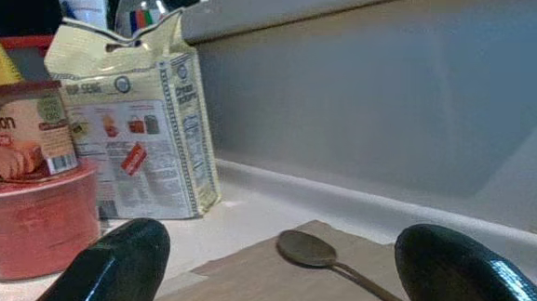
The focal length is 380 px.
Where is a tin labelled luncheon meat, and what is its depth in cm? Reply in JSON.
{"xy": [15, 122], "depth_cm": 29.4}
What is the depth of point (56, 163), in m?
0.318
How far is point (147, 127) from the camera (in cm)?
38.5
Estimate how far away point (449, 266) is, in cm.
7.6
